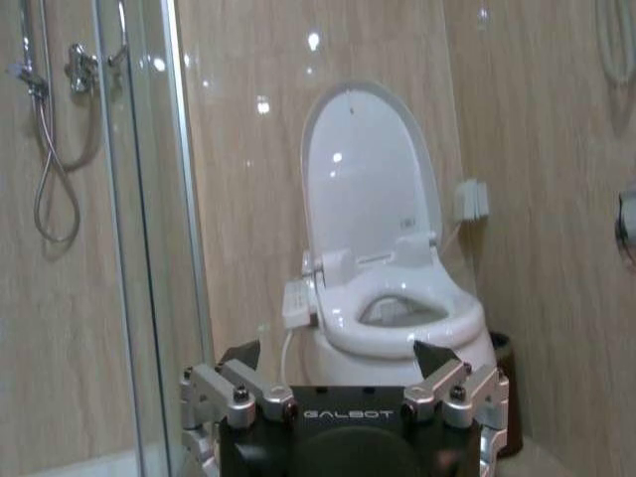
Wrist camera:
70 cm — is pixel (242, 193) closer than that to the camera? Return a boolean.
false
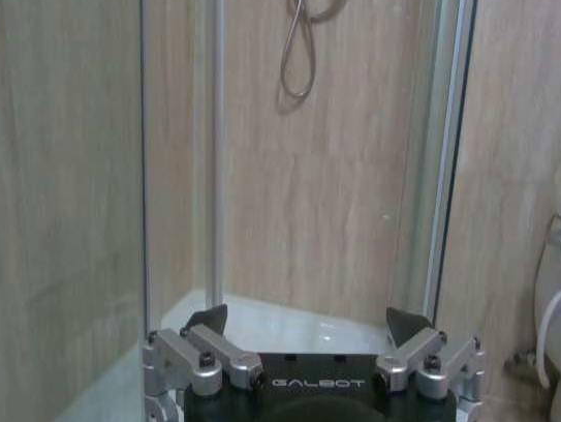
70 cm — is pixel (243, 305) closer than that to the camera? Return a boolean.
false
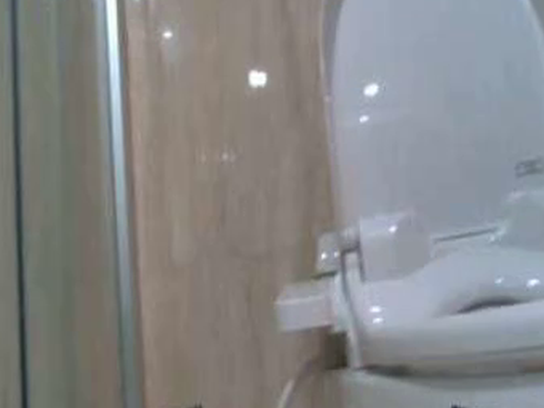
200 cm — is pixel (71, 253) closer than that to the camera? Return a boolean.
true
